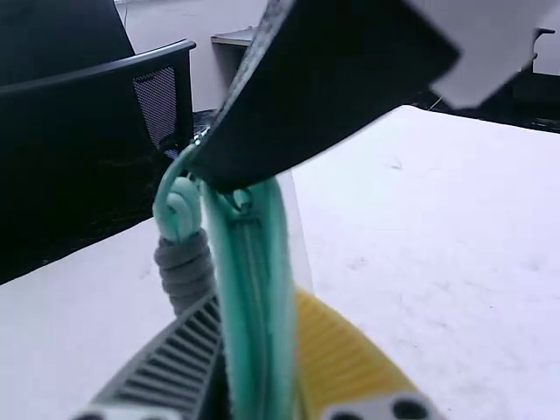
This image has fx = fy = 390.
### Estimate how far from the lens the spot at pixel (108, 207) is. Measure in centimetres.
~72.2 centimetres

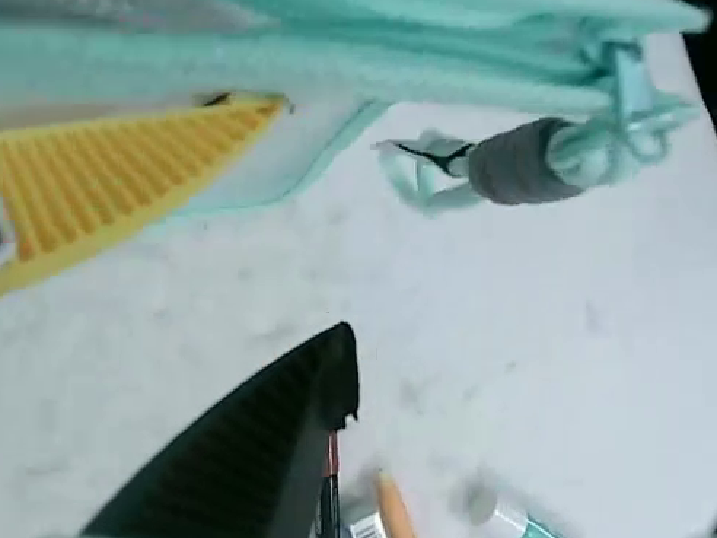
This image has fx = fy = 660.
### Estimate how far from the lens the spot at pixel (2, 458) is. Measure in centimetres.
~26.5 centimetres

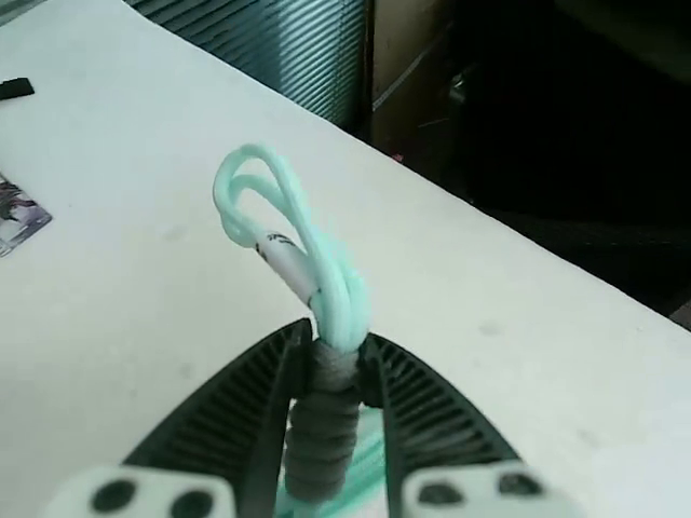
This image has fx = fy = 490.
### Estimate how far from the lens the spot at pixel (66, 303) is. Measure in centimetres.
~39.5 centimetres

